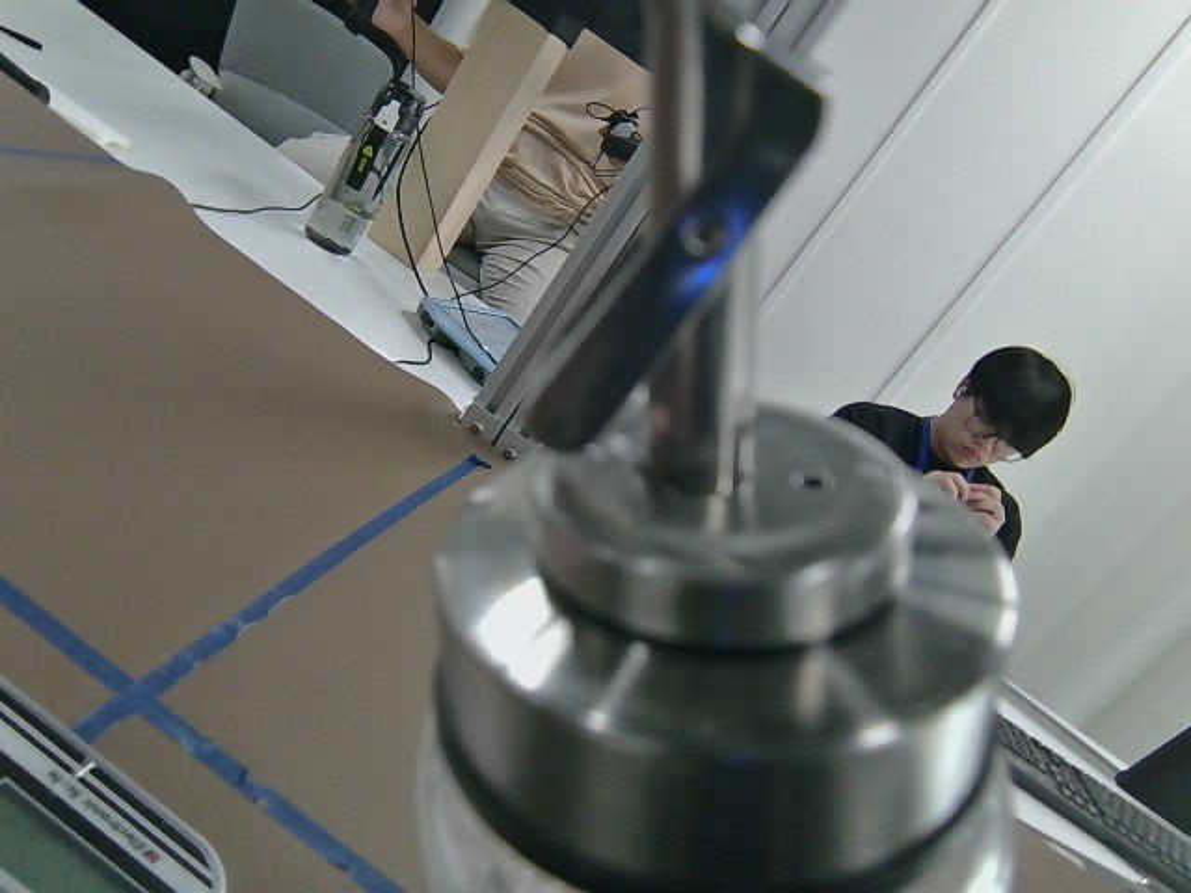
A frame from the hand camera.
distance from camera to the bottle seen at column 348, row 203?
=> 1.15 m
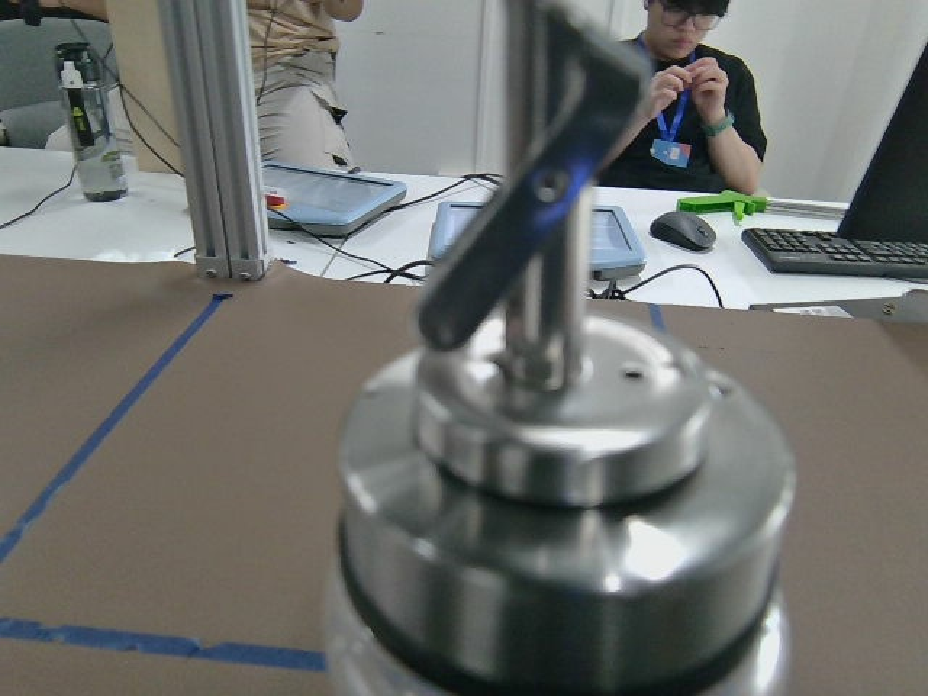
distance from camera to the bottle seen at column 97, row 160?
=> 1.09 m
